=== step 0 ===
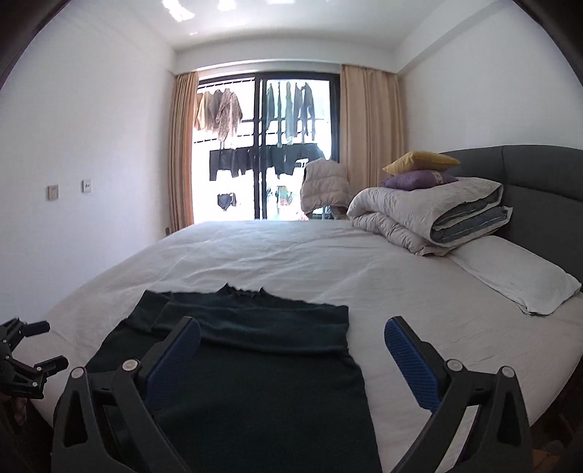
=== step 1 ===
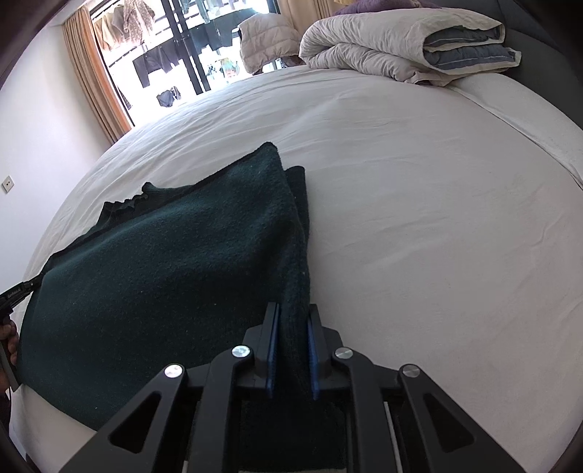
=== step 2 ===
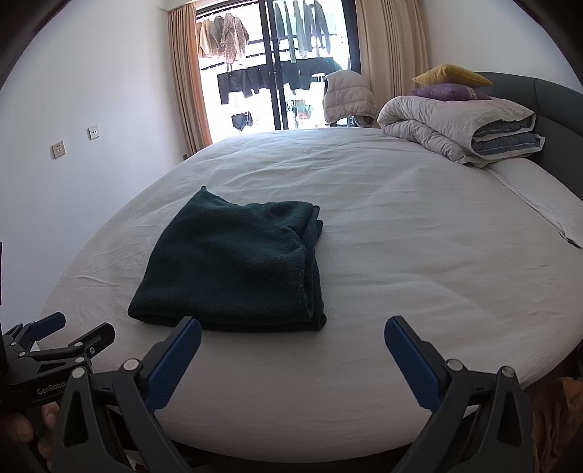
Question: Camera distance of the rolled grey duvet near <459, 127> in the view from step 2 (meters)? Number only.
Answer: 0.64

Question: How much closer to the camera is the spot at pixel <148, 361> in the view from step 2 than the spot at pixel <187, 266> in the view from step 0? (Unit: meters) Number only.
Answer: 0.67

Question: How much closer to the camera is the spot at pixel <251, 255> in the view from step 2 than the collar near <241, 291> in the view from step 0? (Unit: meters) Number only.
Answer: 0.31

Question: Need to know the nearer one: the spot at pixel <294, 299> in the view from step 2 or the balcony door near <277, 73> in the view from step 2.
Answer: spot at pixel <294, 299> in the view from step 2

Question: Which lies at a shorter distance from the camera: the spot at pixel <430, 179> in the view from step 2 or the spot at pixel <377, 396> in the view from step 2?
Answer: spot at pixel <377, 396> in the view from step 2

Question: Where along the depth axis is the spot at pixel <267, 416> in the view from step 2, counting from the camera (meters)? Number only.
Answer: 0.15

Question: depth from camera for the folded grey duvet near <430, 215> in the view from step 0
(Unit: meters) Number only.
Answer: 0.81

